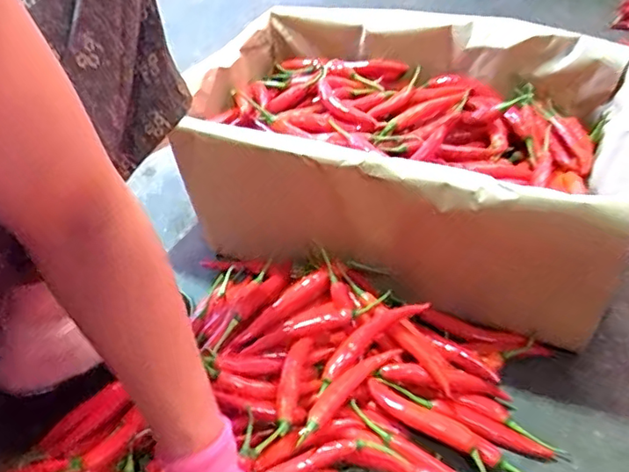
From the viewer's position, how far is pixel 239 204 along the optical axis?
0.663 m

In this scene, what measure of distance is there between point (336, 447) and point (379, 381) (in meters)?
0.082

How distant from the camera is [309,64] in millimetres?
782

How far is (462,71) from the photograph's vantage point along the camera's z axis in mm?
773

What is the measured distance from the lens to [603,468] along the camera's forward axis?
543mm

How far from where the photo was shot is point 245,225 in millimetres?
686

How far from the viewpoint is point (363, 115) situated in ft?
2.191

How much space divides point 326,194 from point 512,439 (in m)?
0.298

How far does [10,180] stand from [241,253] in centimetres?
45.2

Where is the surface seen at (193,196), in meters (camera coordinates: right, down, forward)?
(-0.144, -0.047, 0.679)

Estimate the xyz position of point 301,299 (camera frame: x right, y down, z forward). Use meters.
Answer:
(-0.014, 0.069, 0.623)

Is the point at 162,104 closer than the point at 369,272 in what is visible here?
Yes

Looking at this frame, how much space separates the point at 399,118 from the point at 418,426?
0.351 m

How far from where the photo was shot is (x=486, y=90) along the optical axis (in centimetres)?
74.4

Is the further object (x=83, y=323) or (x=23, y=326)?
(x=23, y=326)

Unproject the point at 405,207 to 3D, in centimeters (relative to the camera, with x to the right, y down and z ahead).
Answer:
(8.5, -2.6, 55.4)

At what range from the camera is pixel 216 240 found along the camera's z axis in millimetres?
719

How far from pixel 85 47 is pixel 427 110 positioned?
1.384ft

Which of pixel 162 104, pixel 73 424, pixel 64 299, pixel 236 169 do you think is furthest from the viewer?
pixel 236 169

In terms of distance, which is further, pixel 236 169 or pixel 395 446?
pixel 236 169

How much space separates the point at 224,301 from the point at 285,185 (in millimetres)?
155

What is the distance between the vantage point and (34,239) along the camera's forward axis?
341 mm

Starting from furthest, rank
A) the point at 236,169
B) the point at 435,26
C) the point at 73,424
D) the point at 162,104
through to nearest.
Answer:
the point at 435,26
the point at 236,169
the point at 73,424
the point at 162,104
